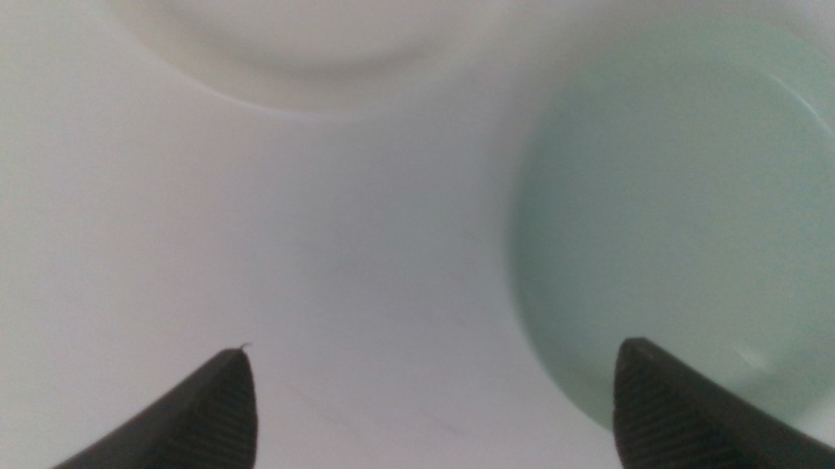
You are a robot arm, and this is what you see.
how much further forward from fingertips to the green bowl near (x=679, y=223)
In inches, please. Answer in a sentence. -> Moving straight along its axis, the tool tip reaches the level of the green bowl near (x=679, y=223) after 5.9 in.
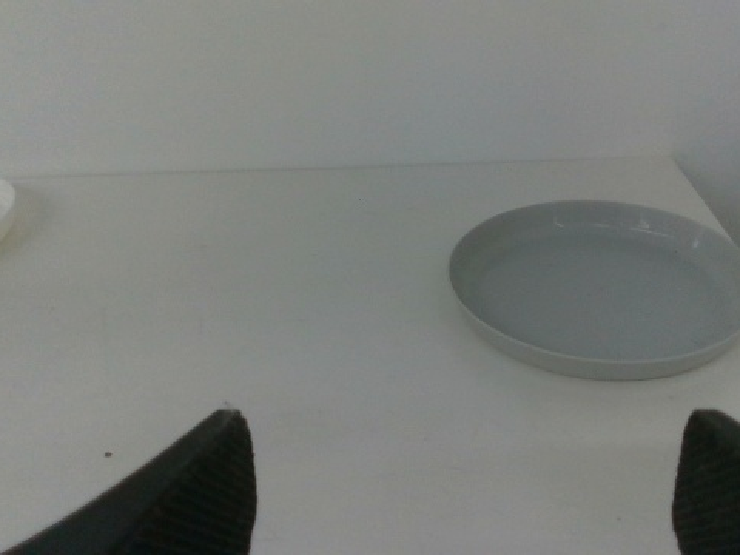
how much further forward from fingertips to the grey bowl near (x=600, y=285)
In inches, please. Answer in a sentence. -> Moving straight along its axis, the tool tip reaches the level of the grey bowl near (x=600, y=285) after 12.3 in.
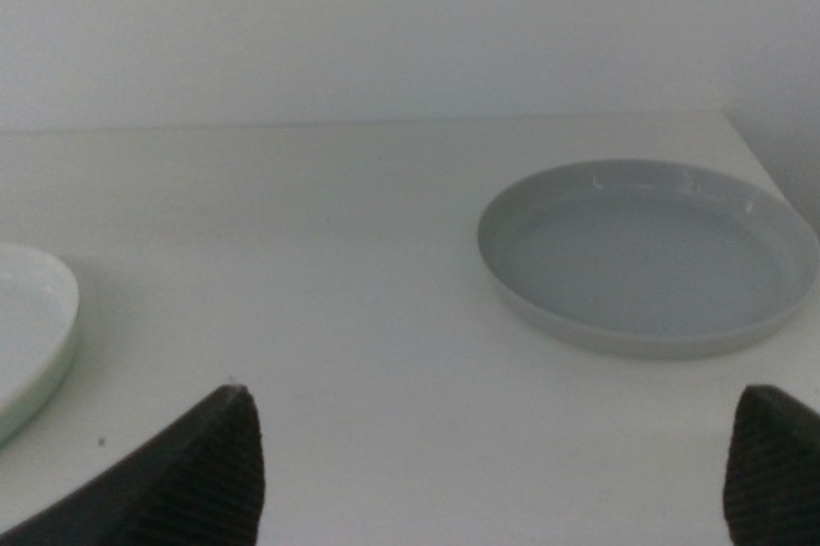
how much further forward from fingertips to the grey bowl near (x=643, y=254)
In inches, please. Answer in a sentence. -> Moving straight along its axis, the tool tip reaches the level of the grey bowl near (x=643, y=254) after 12.2 in.
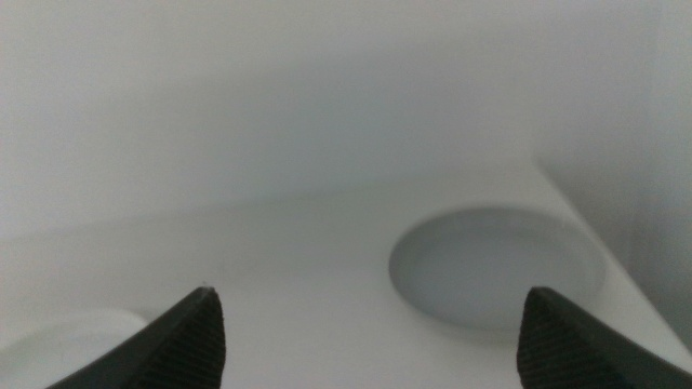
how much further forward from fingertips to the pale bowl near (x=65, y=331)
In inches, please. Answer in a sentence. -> Moving straight along its axis, the tool tip reaches the level of the pale bowl near (x=65, y=331) after 11.2 in.
